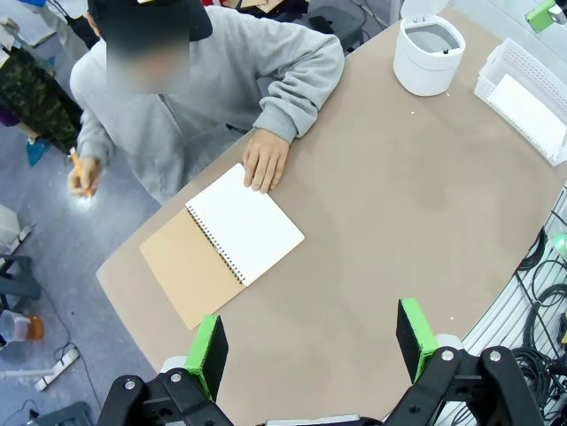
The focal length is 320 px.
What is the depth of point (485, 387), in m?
0.08
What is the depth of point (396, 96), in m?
0.65
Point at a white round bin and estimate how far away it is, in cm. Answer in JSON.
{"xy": [434, 61], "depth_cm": 52.5}
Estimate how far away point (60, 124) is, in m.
1.53
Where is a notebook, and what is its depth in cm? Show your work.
Location: (219, 244)
Opposite edges: (162, 287), (273, 201)
Apparent size = √((273 − 162)² + (287 − 201)²) = 140 px
Real size ≈ 27.9 cm
Distance from the camera = focal length × real size ÷ apparent size = 320 × 27.9 ÷ 140 = 63.8 cm
